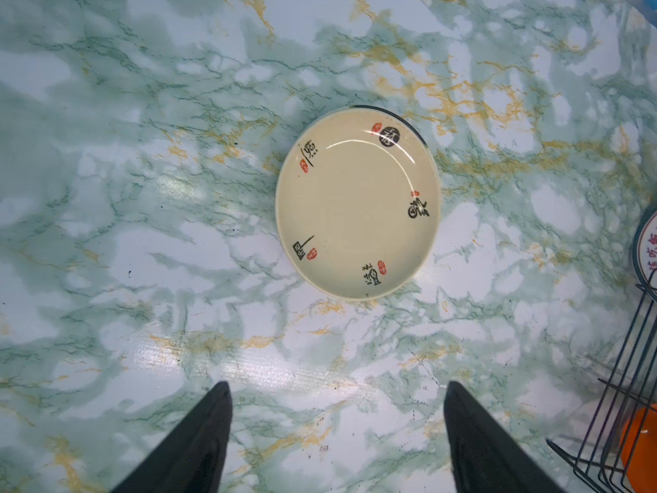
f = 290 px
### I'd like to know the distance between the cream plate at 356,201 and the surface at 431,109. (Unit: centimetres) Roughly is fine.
11 centimetres

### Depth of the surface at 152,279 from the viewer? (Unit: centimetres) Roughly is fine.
23 centimetres

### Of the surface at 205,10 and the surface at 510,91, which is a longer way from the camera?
the surface at 510,91

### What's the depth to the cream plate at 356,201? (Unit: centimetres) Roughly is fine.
26 centimetres

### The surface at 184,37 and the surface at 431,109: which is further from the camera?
the surface at 431,109

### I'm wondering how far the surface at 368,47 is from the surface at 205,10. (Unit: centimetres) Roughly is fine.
13 centimetres

